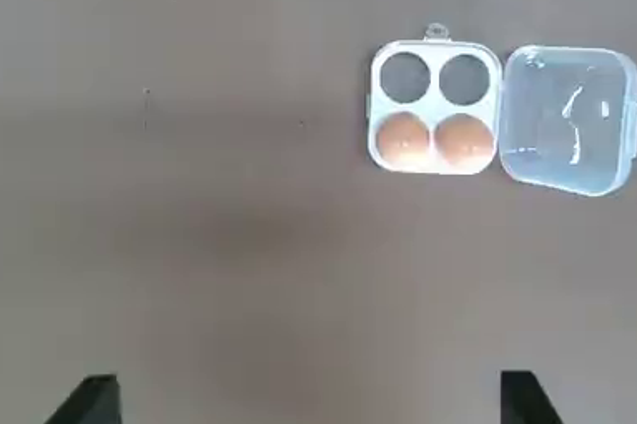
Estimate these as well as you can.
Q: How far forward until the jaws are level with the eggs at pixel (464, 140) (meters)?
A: 0.355 m in the pointing direction.
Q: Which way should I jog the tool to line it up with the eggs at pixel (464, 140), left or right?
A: Right, I think.
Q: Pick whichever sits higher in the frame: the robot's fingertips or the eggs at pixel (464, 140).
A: In the frame, the eggs at pixel (464, 140) appears higher than the robot's fingertips.
